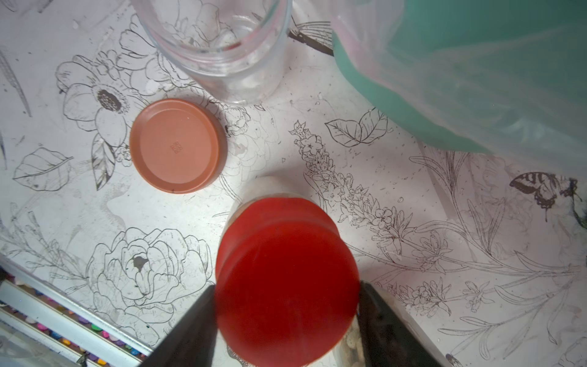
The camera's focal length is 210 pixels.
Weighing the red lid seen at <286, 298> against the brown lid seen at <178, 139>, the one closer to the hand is the red lid.
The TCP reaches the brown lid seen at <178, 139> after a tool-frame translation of 102 mm to the left, 35 mm up and 120 mm forward.
